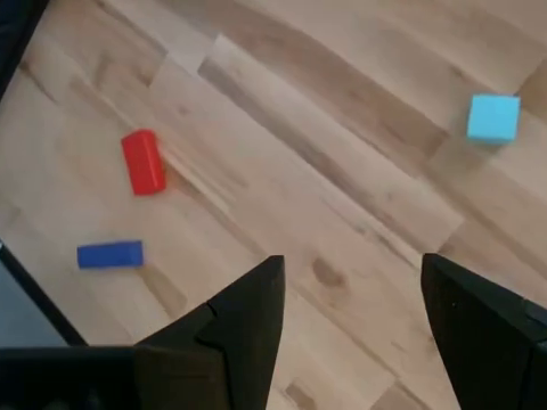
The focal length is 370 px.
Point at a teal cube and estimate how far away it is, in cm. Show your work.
Pixel: (494, 117)
Opposite edges: (468, 117), (517, 121)
Apparent size = sqrt((517 - 468)^2 + (121 - 117)^2) = 49 px
Real size ≈ 3.1 cm
Depth = focal length * real size / apparent size = 370 * 3.1 / 49 = 23.4 cm
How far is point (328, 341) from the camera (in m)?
0.318
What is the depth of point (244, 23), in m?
0.340
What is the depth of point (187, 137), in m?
0.362
